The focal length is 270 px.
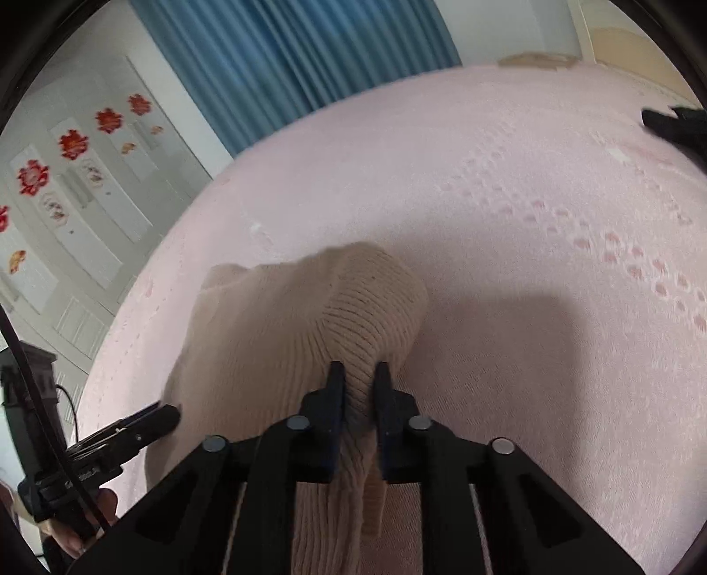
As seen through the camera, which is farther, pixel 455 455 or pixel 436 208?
pixel 436 208

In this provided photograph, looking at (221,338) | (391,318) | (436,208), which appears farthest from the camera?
(436,208)

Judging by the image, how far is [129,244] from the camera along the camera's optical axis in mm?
1255

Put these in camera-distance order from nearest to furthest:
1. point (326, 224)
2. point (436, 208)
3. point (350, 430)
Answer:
point (350, 430) < point (436, 208) < point (326, 224)

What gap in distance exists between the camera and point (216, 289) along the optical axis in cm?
23.3

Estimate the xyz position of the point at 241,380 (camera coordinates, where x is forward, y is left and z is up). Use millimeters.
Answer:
(134, 63, -43)

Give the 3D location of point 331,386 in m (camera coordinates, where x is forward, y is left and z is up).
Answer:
(0.099, 0.010, -0.032)

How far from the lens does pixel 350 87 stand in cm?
145.2

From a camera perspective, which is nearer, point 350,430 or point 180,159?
point 350,430

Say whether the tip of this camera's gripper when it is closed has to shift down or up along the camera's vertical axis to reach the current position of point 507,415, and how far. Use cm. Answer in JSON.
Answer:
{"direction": "down", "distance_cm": 2.3}

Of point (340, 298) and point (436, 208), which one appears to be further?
point (436, 208)

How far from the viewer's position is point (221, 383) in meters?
0.139

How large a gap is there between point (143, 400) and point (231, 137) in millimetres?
2174

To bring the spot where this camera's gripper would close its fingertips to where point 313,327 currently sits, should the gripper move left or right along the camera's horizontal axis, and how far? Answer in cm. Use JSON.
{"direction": "left", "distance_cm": 2.2}

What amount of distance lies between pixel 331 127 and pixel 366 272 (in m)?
0.743

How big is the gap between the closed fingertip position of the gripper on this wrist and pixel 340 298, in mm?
40

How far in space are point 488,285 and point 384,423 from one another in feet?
0.429

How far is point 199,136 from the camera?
1749 millimetres

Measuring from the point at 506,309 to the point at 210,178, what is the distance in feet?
8.721

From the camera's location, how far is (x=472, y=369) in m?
0.142

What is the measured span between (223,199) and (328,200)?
0.491 metres

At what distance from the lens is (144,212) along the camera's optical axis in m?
1.384

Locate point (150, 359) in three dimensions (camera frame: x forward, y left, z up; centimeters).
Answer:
(31.6, 31.0, -8.7)

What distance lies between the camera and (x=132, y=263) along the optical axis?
1.273 meters

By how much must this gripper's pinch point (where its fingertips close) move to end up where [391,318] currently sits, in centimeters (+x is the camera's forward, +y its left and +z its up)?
(0.0, -1.5, 2.8)

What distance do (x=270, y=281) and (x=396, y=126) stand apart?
45.8 centimetres

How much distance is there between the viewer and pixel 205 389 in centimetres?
14.4
